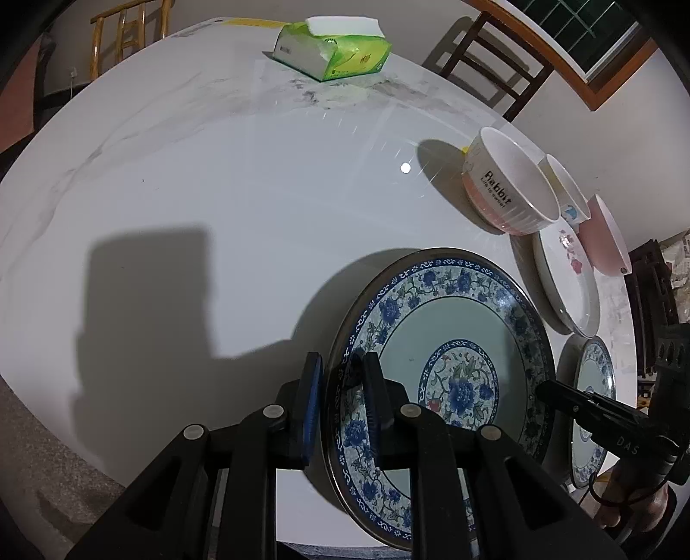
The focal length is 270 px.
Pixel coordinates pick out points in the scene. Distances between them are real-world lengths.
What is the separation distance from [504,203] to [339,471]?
0.722ft

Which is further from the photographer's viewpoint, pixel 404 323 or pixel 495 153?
pixel 495 153

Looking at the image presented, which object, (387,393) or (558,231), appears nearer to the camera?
(387,393)

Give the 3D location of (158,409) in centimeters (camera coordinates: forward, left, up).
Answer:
(10.3, 9.6, -6.0)

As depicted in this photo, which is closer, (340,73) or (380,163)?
(380,163)

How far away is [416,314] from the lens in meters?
0.15

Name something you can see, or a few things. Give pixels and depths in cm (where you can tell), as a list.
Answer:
- green tissue pack (331, 51)
- white table (237, 195): 15.7 cm

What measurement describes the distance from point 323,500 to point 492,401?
13.2cm

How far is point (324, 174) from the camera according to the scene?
0.18m

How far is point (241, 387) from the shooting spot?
0.400 feet

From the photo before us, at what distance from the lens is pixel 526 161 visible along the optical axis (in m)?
0.22

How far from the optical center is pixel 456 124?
304mm

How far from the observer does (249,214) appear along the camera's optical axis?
155 mm

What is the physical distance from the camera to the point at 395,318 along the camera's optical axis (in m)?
0.15

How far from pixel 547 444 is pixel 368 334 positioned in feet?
0.58

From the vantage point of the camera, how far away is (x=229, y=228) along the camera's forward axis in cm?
14.8

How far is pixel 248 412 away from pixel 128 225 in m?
0.14

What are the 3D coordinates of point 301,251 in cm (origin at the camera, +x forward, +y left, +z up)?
(15.8, 2.5, 2.5)
